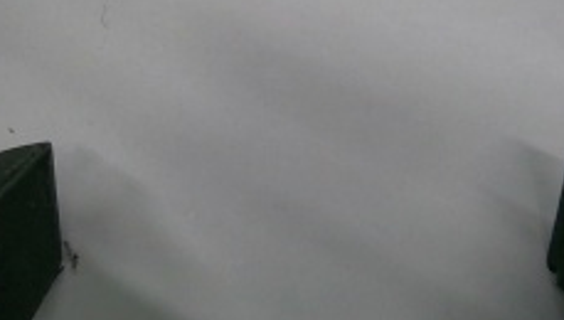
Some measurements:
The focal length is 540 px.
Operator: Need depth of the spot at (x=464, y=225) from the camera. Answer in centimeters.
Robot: approximately 10.9cm
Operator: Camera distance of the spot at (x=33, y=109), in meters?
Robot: approximately 0.104m
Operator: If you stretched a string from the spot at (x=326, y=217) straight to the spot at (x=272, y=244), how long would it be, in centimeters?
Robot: approximately 1.2cm
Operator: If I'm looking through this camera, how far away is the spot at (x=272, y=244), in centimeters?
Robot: approximately 10.6cm
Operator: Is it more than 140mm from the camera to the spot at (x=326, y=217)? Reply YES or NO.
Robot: NO
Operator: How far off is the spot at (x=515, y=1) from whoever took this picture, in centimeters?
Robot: approximately 12.6cm
